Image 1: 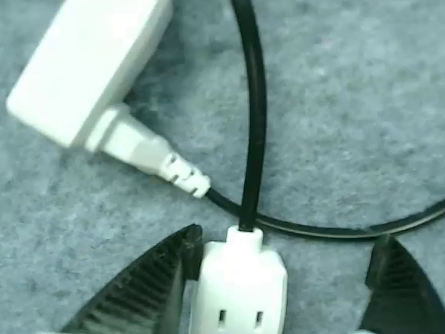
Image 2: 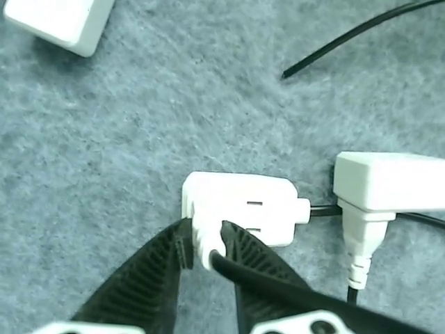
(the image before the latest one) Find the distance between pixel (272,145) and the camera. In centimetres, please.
11.1
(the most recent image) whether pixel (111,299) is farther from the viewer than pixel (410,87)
no
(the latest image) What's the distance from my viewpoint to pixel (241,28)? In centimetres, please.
16.6
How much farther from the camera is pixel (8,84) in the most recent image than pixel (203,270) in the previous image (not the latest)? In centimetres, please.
6.0
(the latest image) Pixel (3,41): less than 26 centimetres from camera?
yes
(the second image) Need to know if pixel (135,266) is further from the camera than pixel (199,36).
no
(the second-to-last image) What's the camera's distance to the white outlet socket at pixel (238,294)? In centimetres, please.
10.3
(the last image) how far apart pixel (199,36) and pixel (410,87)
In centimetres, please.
12.1
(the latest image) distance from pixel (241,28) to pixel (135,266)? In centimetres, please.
13.2
